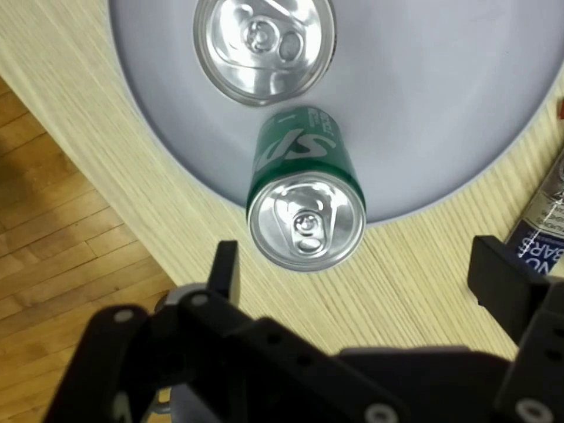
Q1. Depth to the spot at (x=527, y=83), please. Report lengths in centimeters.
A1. roughly 25.9 centimeters

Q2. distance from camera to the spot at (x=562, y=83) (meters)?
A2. roughly 0.268 meters

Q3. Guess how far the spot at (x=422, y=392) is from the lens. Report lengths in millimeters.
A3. roughly 83 millimeters

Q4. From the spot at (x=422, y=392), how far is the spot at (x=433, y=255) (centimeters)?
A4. roughly 25.7 centimeters

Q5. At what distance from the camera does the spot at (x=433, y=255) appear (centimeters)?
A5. roughly 32.5 centimeters

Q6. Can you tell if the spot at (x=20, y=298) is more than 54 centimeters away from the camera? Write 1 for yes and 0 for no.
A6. 1

